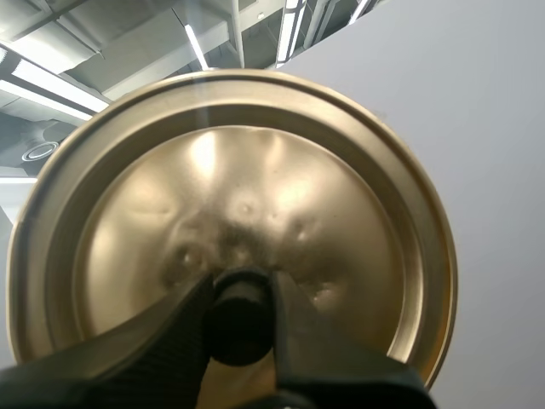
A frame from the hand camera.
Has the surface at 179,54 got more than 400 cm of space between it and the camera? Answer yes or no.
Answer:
No.
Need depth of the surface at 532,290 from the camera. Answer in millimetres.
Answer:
398 mm.
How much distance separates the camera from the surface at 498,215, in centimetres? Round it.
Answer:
38 cm.
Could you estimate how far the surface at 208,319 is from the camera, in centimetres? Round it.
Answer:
11 cm.
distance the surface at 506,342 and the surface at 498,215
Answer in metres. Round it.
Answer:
0.16 m.
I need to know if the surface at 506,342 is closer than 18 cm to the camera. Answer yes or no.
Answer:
No.
